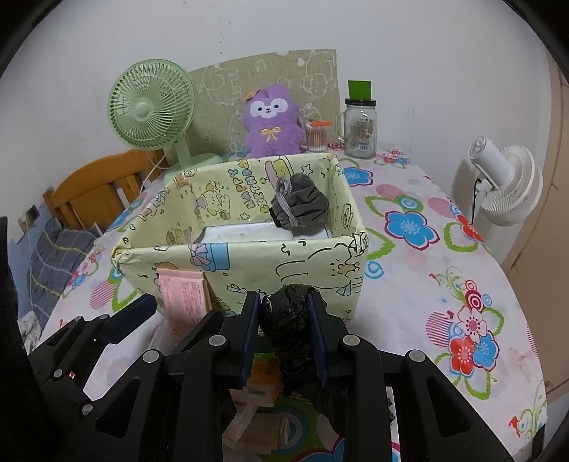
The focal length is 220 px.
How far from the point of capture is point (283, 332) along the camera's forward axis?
0.358 ft

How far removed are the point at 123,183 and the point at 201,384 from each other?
2.872 feet

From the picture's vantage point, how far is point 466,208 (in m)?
0.659

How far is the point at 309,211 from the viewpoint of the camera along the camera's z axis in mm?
229

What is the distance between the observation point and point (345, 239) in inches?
4.74

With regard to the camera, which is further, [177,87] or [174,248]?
[177,87]

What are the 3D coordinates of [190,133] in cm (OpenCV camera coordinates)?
(-28.4, -33.9, 57.2)

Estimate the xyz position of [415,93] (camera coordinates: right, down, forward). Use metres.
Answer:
(0.384, -0.435, 0.438)

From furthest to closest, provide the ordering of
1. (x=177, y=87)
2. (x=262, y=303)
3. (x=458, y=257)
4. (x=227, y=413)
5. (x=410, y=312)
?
(x=177, y=87) > (x=458, y=257) > (x=410, y=312) > (x=262, y=303) > (x=227, y=413)

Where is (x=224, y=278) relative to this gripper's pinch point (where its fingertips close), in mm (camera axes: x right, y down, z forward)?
(-40, -13, 14)

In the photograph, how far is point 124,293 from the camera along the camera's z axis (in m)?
0.240

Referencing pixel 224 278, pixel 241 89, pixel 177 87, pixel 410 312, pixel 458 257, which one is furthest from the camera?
pixel 241 89

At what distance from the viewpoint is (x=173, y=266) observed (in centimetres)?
13.8

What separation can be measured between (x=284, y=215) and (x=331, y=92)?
18.71 inches

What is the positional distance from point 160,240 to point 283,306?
0.162 metres

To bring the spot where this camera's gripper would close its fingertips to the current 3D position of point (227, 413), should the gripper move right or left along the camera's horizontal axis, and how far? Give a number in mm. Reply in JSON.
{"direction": "left", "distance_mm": 24}

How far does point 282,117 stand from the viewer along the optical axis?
17.59 inches

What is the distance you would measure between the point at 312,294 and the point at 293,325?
0.019 m

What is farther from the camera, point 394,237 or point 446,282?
point 394,237

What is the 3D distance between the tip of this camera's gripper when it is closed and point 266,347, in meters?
0.036

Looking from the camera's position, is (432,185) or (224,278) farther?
(432,185)

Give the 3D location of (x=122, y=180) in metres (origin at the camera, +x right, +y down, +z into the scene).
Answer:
(-0.609, -0.240, 0.642)

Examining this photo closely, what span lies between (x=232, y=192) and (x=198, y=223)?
67mm

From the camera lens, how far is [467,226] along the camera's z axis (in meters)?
0.251

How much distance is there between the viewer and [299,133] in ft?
1.543

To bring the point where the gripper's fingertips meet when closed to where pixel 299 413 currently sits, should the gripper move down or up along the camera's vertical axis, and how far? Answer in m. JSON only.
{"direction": "down", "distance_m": 0.091}

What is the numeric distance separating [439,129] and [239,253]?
734mm
